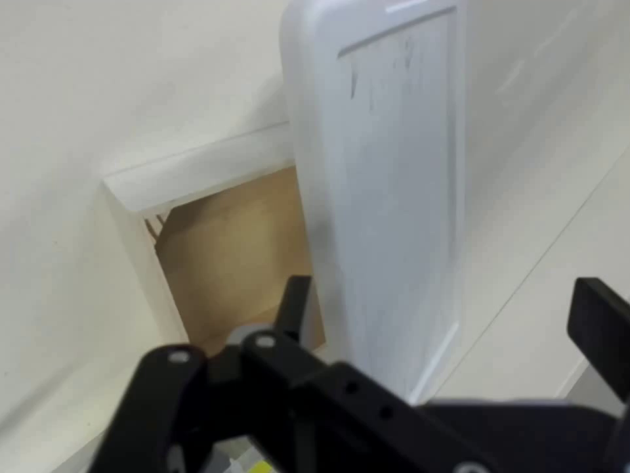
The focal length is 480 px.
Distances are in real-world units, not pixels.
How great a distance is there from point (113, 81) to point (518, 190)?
38.6 cm

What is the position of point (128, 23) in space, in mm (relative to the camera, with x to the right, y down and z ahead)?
(-92, -106, 248)

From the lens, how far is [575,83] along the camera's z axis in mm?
470

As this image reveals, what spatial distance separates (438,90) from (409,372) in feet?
0.751

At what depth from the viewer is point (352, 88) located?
24.2 cm

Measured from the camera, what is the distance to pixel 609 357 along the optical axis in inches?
5.09

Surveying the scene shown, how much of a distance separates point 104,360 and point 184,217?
0.101 meters

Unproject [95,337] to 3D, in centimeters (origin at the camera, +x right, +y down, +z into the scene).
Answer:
(-12.9, 6.0, 29.6)

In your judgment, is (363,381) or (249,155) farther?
(249,155)

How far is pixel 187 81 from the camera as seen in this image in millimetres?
272

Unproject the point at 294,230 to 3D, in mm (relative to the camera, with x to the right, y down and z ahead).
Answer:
(-14, -4, 343)

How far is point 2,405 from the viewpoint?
28.2cm

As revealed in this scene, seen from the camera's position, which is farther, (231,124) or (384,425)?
(231,124)

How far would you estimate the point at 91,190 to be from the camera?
0.265 meters

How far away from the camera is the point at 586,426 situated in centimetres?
8.6

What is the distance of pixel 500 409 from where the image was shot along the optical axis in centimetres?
9.2

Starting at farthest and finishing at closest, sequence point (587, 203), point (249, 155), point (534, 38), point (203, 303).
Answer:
point (587, 203), point (534, 38), point (203, 303), point (249, 155)

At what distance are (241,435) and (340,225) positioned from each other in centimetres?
14.9

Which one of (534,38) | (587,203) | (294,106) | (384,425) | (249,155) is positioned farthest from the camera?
(587,203)

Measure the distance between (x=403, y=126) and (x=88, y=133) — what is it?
0.586 feet

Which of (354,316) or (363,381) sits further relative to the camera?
(354,316)

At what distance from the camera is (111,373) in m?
0.310

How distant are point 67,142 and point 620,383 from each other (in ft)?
0.845
